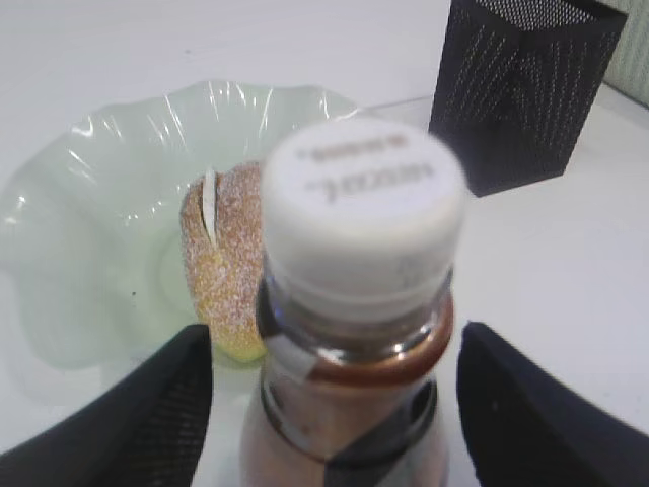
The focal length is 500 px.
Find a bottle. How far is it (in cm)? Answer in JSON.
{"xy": [363, 197], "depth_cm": 6.8}
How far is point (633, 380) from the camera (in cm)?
23.2
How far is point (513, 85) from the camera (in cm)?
27.9
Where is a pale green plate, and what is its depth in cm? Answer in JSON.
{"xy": [91, 259], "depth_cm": 26.3}
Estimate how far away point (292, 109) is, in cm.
32.4
